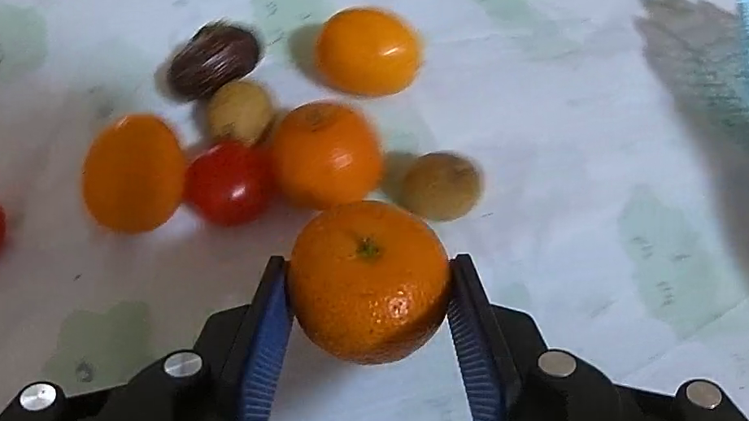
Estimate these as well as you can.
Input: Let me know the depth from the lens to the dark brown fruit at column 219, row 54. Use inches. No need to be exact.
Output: about 7 inches
